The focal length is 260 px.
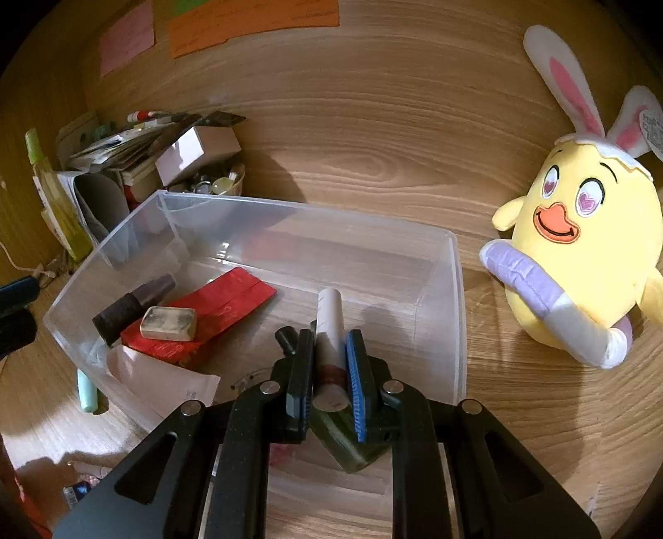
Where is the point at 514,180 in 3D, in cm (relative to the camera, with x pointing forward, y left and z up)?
(20.1, -19.6, 10.0)

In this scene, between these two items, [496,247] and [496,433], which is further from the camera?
[496,247]

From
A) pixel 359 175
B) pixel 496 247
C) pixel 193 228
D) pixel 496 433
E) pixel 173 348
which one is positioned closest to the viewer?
pixel 496 433

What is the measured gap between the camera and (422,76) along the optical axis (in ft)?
0.543

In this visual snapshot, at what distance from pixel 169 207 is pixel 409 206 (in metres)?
0.250

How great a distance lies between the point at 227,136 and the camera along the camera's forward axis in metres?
0.241

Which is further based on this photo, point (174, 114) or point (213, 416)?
point (174, 114)

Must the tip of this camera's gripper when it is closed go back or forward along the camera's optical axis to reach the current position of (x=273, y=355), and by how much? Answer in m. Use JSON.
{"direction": "forward", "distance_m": 0.045}

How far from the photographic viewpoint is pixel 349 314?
7.88 inches

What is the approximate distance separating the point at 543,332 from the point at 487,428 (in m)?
0.139

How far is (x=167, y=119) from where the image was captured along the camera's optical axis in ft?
0.723

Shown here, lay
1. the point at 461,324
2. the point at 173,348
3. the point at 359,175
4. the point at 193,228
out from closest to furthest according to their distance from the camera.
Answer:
the point at 461,324 → the point at 173,348 → the point at 193,228 → the point at 359,175

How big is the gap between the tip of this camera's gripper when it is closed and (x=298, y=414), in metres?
0.063

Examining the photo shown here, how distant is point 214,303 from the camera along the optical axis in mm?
190

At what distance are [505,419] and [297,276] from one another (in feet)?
0.679

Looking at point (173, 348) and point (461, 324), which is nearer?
point (461, 324)

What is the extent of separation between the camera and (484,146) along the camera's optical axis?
0.191 metres

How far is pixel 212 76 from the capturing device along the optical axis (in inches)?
7.98

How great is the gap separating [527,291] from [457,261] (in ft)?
0.182

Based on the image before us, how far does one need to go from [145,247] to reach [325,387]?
0.206m

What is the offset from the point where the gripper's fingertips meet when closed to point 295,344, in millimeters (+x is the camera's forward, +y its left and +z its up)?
(15, 19, -3)

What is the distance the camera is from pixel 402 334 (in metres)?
0.186

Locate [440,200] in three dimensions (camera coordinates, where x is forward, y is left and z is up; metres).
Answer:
(0.250, -0.123, 0.082)

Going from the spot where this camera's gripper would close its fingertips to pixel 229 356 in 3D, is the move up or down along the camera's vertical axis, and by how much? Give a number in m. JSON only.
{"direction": "down", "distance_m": 0.023}

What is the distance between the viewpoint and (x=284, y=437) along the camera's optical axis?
63 millimetres

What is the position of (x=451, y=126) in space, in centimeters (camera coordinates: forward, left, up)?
(19.1, -11.7, 14.1)

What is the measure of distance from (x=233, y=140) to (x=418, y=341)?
27.8 centimetres
